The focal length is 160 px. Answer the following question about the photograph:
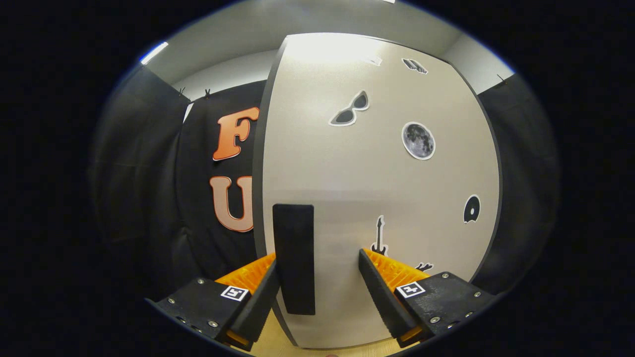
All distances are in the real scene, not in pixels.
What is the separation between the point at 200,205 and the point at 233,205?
19.9cm

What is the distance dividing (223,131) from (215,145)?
3.30 inches

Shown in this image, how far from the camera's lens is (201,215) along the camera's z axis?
59.6 centimetres

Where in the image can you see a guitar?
[380, 235]

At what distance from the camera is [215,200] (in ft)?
1.979

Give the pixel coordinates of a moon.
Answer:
(418,141)

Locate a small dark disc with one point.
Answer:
[471,208]

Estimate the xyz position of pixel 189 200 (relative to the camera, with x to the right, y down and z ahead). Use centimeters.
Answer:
(-64.6, 8.4, 59.7)

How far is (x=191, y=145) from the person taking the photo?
0.612m

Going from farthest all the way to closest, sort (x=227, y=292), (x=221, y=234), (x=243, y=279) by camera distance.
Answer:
(x=221, y=234)
(x=243, y=279)
(x=227, y=292)

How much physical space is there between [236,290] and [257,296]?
0.045 feet

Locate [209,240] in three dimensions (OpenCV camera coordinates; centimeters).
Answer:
(-53.0, 30.2, 58.9)

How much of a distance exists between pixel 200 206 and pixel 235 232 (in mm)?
228

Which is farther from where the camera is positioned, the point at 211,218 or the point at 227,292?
the point at 211,218

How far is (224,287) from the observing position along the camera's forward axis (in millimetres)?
64

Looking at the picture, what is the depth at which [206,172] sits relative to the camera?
0.608 meters

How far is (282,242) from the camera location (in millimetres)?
119

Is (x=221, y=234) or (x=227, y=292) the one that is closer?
(x=227, y=292)

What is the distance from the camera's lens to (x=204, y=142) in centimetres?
61.5

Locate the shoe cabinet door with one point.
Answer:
(381, 198)

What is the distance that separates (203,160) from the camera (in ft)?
2.002

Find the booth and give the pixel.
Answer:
(148, 198)
